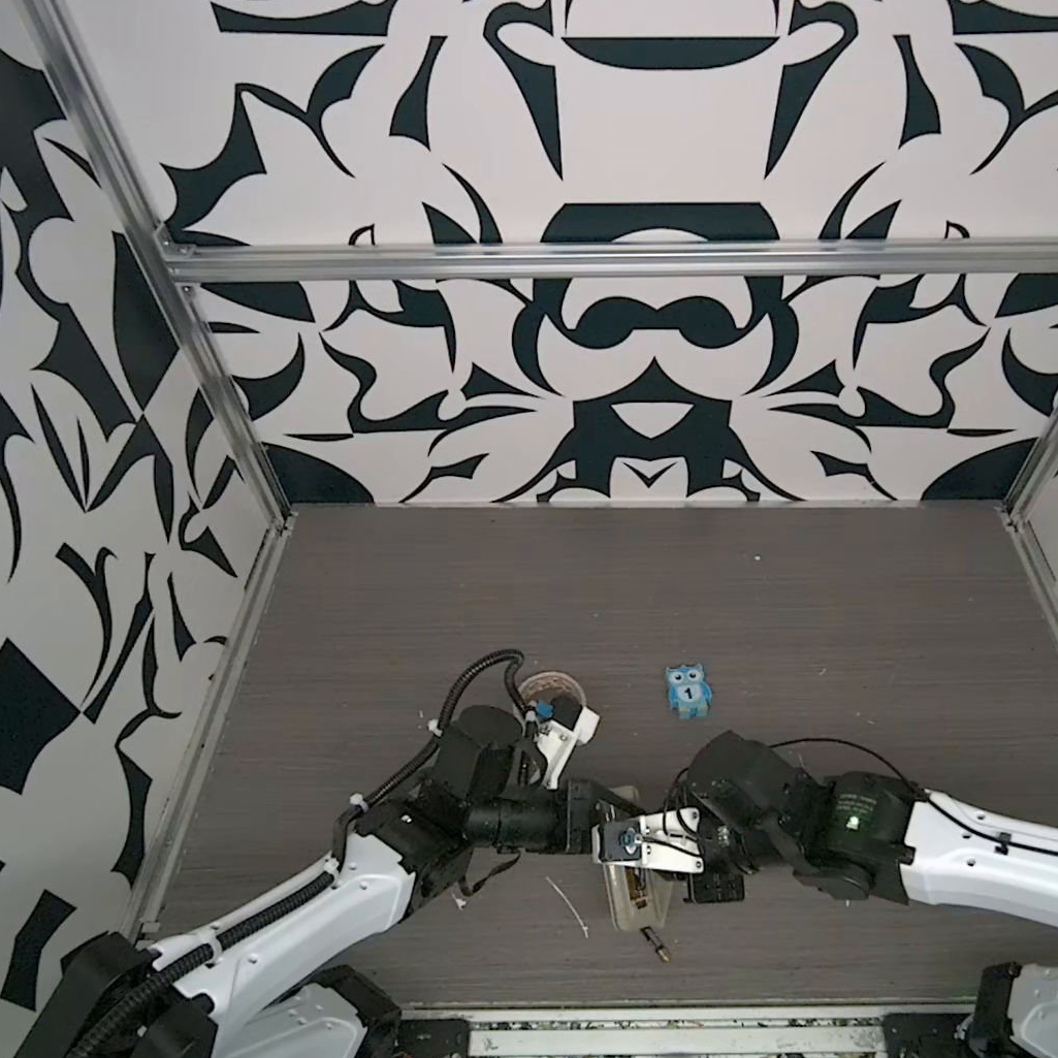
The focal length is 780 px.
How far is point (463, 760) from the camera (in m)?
0.637
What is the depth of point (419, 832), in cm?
64.4
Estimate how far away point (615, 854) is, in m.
0.620
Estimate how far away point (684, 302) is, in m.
1.003
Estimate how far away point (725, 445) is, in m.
1.189
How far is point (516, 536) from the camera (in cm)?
124.4
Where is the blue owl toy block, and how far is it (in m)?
(687, 687), 1.004 m
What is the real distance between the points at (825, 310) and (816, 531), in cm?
34.9
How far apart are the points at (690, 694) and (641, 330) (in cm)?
48.9
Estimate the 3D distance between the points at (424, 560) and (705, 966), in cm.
70.4
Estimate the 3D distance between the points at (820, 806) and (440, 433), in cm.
80.7
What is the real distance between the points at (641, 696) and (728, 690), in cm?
11.4
